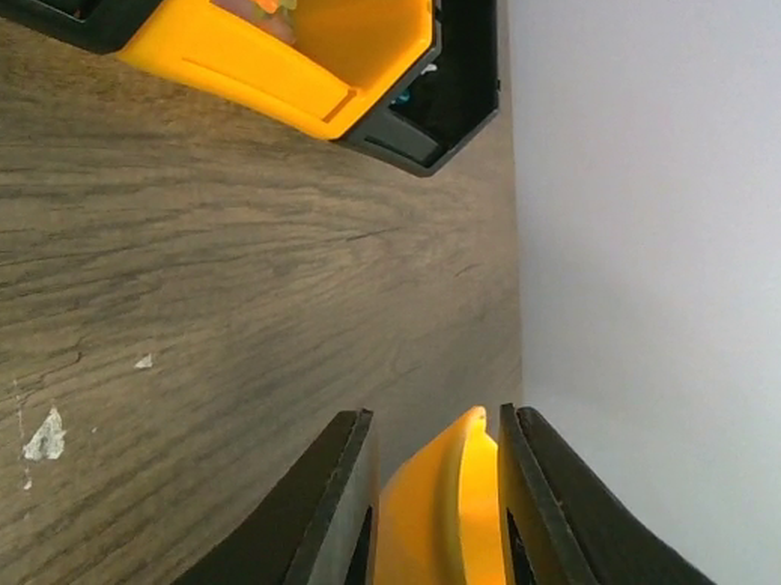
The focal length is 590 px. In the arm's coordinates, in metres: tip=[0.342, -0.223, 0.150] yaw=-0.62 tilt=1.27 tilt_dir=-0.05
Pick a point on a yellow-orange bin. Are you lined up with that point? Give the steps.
Yellow-orange bin: at (363, 14)
Going straight down, the gripper lands: left of the image
Offset right in the image ≈ 0.139 m
Offset up in the image ≈ 0.152 m
Image right, in the arm's axes = (cos(yaw), sin(yaw)) = (cos(-0.62), sin(-0.62)) = (0.814, -0.581)
Image up, in the arm's axes = (-sin(yaw), cos(yaw)) = (0.581, 0.814)
Move = offset right * image right + offset up * image up = 0.139 * (0.814, -0.581) + 0.152 * (0.581, 0.814) = (0.201, 0.043) m
Target = tip + move = (0.342, -0.223) + (0.201, 0.043) = (0.543, -0.180) m
Length of the move = sqrt(0.201^2 + 0.043^2) = 0.206 m
Lined up (within 0.02 m)? 0.206 >= 0.02, so no
